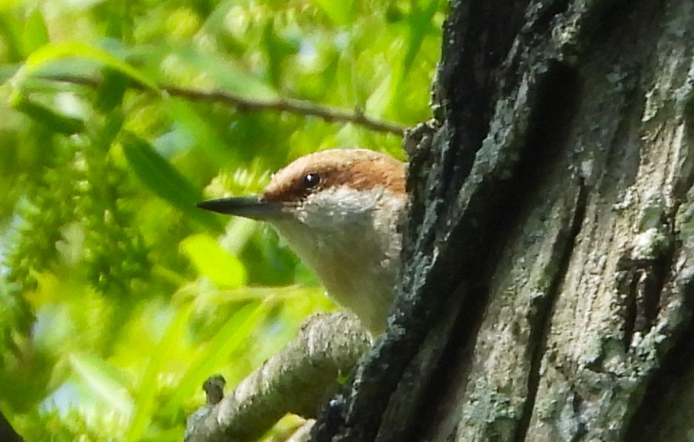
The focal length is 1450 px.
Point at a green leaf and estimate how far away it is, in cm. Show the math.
Pixel: (86, 54)
Opposite edges: (31, 54), (155, 81)
Apparent size = sqrt((155 - 31)^2 + (81 - 54)^2) = 127 px
Physical size ≈ 2.3 cm
Distance = focal length * physical size / apparent size = 1450 * 2.3 / 127 = 26.3 cm
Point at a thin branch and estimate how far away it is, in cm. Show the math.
Pixel: (252, 103)
Opposite edges: (44, 75), (404, 126)
Apparent size = sqrt((404 - 44)^2 + (126 - 75)^2) = 364 px
Physical size ≈ 7.3 cm
Distance = focal length * physical size / apparent size = 1450 * 7.3 / 364 = 29.1 cm
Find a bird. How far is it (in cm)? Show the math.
Pixel: (337, 224)
Opposite edges: (284, 167), (394, 292)
Apparent size = sqrt((394 - 284)^2 + (292 - 167)^2) = 167 px
Physical size ≈ 3.2 cm
Distance = focal length * physical size / apparent size = 1450 * 3.2 / 167 = 27.8 cm
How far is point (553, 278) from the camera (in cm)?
18.9
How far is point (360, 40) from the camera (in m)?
0.289
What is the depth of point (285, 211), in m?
0.289
